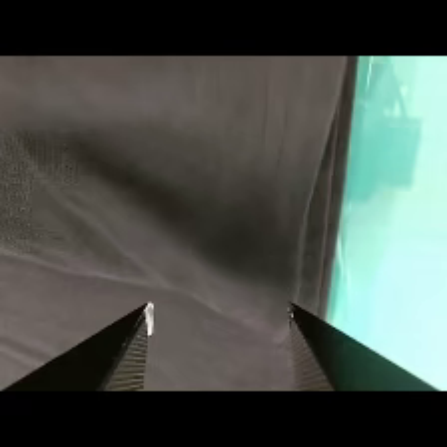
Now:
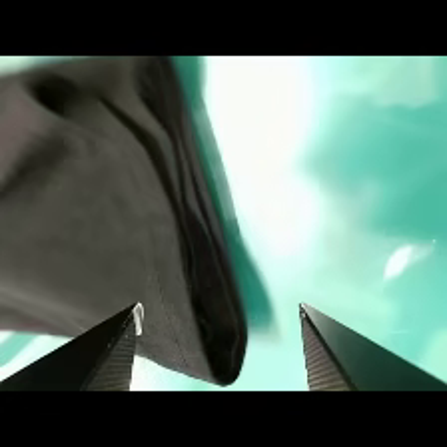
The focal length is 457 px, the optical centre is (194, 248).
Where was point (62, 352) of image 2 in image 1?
on the gripper
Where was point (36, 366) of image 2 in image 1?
on the gripper
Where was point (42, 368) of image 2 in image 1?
on the gripper
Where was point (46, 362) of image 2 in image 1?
on the gripper
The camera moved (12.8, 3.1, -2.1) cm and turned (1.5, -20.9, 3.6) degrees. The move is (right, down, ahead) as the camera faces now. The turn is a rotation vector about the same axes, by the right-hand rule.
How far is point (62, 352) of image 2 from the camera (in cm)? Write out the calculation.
In image 1: it moves with the camera, so can't triangulate
Depth ≈ 12.2 cm
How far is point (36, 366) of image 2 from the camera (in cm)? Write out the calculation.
In image 1: it moves with the camera, so can't triangulate
Depth ≈ 11.4 cm
